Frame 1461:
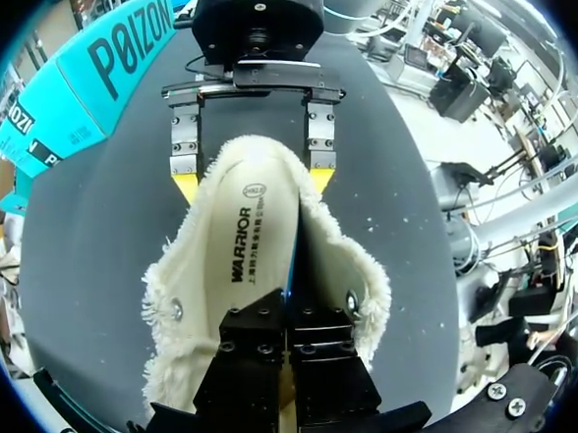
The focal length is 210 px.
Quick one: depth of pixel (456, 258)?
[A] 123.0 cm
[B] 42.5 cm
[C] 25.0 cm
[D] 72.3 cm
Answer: D
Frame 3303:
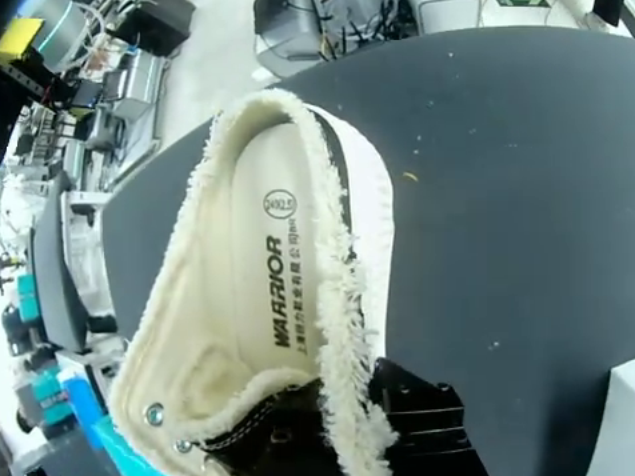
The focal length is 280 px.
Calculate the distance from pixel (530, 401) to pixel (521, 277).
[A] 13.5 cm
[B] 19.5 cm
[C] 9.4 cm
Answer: A
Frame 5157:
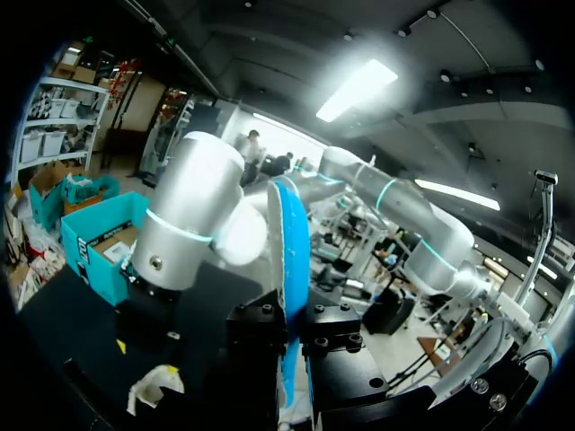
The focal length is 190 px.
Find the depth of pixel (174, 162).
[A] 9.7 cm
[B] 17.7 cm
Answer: B
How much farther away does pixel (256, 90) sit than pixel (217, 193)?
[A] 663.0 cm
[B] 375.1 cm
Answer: B
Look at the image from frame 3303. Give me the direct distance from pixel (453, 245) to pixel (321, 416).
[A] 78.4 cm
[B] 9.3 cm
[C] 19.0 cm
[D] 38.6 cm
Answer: C
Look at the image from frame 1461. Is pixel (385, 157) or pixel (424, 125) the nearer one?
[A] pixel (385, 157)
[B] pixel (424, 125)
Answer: A
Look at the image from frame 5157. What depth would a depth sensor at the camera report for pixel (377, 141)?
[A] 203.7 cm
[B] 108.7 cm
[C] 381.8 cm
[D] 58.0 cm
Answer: C
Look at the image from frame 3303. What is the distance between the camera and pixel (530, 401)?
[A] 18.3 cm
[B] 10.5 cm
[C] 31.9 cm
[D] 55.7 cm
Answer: A
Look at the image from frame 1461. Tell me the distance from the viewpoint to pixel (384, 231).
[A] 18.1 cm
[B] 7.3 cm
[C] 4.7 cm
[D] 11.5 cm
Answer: A
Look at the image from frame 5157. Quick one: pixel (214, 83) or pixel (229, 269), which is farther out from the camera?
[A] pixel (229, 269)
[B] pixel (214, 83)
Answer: B
